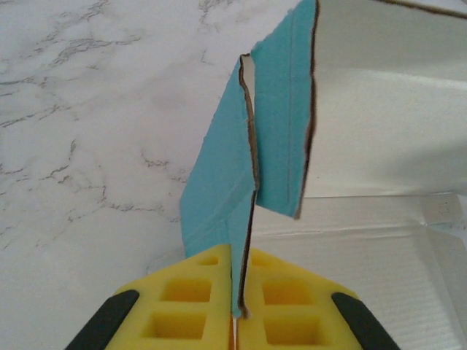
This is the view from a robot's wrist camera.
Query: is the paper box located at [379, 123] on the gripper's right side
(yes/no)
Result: Yes.
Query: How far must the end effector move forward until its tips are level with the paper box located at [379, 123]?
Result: 73 millimeters.
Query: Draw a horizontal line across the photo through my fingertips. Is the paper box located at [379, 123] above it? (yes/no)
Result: Yes.
